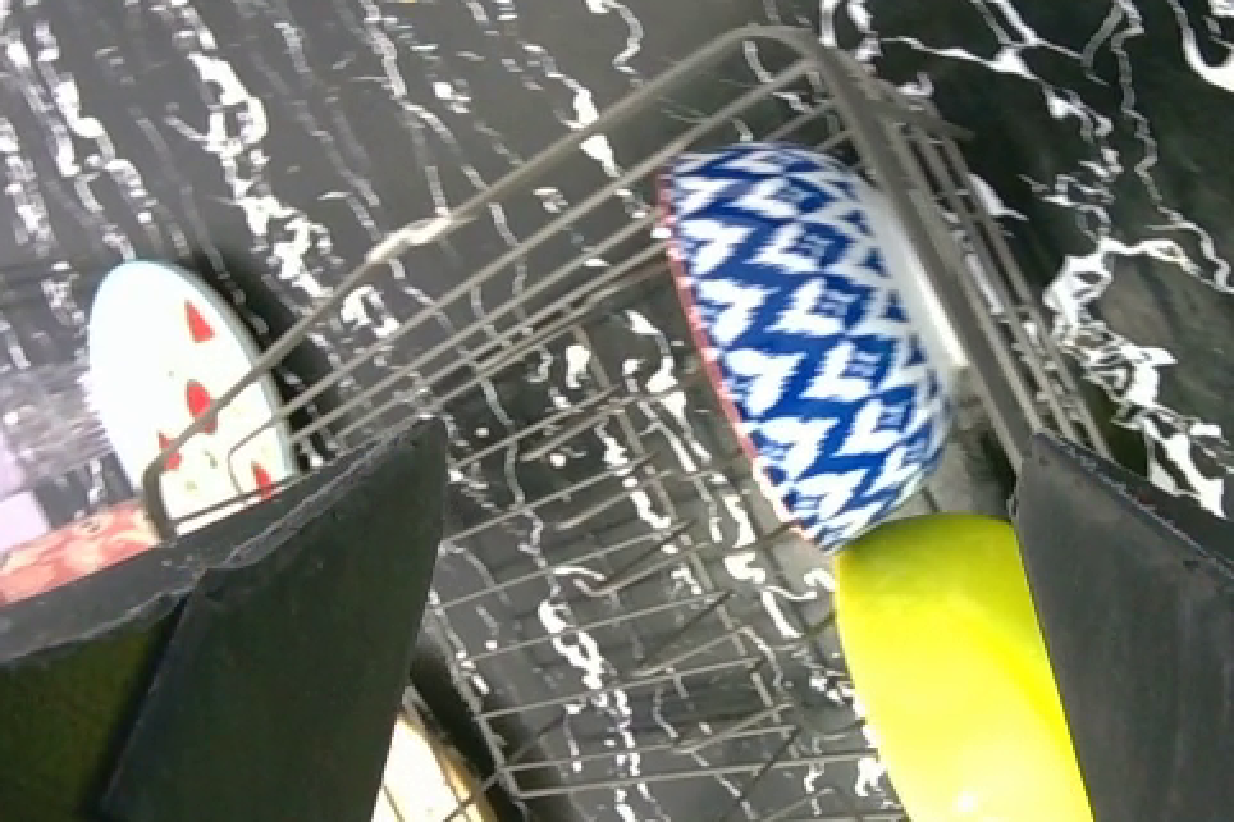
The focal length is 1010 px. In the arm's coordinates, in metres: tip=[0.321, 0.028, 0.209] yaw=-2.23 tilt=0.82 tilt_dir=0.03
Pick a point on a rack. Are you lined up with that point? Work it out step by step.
Rack: pixel (595, 715)
Spot straight below the gripper: (938, 322)
Offset right in the picture ≈ -0.222 m
Offset up in the picture ≈ -0.267 m
Picture right, in the arm's axes = (cos(yaw), sin(yaw)) = (cos(-2.23), sin(-2.23)) = (-0.612, -0.790)
Picture up, in the arm's axes = (-sin(yaw), cos(yaw)) = (0.790, -0.612)
Move = offset right × picture right + offset up × picture up = -0.222 × (-0.612, -0.790) + (-0.267) × (0.790, -0.612) = (-0.075, 0.339) m
Target = tip + move = (0.321, 0.028) + (-0.075, 0.339) = (0.246, 0.367) m
Length of the move = √((-0.075)² + 0.339²) = 0.347 m
Lined up (within 0.02 m)? 0.347 ≥ 0.02, so no
